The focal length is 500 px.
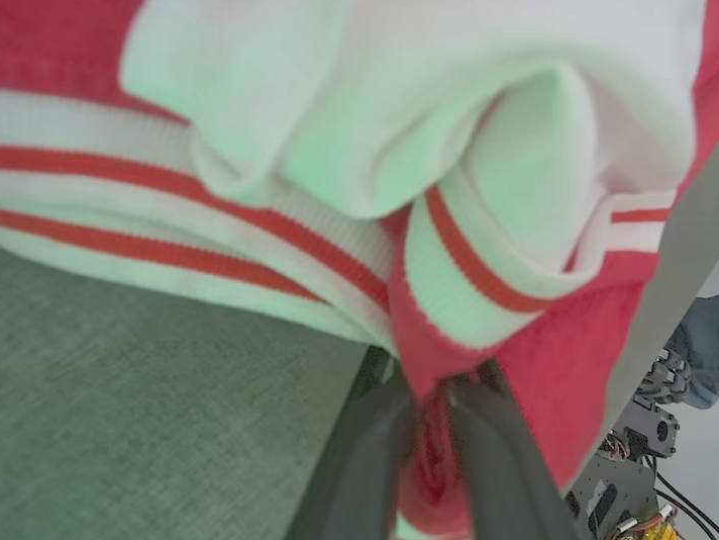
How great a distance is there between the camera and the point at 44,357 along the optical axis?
11.0 centimetres

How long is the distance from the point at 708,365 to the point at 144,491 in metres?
0.754

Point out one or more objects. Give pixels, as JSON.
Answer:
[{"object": "bunched white sleeve", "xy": [419, 37]}]

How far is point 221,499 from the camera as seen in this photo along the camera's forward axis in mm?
126

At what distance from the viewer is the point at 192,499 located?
12.3cm

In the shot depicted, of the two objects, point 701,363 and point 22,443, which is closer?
point 22,443

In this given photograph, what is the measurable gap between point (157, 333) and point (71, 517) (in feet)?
0.134

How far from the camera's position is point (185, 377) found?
0.403ft

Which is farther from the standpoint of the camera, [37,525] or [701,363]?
[701,363]

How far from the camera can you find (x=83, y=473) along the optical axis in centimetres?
11.2

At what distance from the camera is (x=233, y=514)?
0.418 feet

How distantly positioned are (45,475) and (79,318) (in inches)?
1.27

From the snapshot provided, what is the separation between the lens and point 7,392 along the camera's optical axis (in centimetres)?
10.6

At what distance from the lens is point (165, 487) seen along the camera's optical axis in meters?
0.120

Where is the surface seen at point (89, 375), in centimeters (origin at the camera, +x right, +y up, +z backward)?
(-5.7, -2.2, -11.3)

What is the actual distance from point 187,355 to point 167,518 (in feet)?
0.122

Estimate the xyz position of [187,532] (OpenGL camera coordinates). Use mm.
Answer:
(-40, -62, -122)
